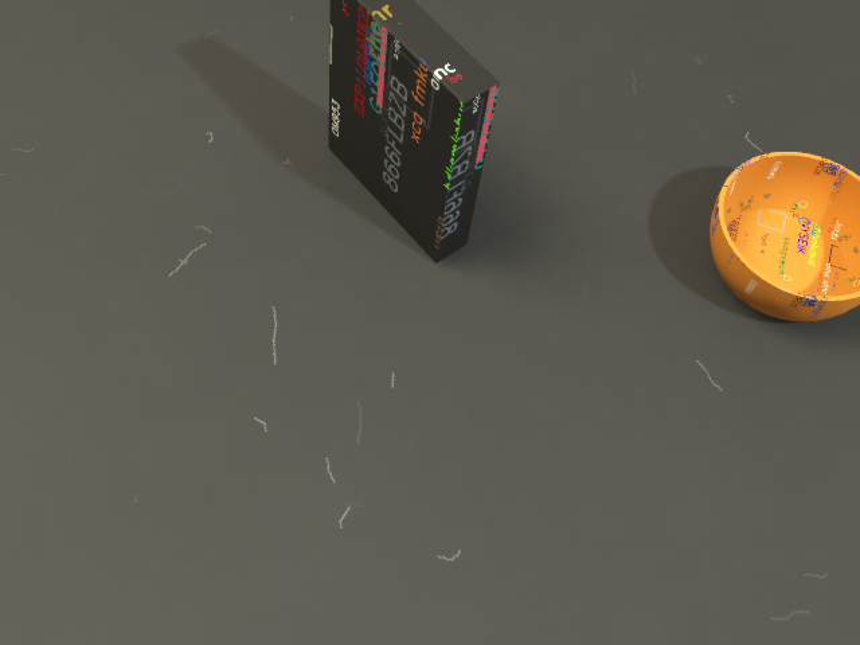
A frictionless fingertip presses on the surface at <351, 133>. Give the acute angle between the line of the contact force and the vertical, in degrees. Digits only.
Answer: 90
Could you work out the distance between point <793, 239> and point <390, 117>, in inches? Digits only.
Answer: 6.8
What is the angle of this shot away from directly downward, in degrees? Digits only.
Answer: 31
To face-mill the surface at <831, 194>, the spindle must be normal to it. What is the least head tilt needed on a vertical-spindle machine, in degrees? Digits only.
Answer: 78
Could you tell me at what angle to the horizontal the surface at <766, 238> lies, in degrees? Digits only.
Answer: 0
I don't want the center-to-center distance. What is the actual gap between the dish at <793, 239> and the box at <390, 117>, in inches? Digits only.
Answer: 3.6
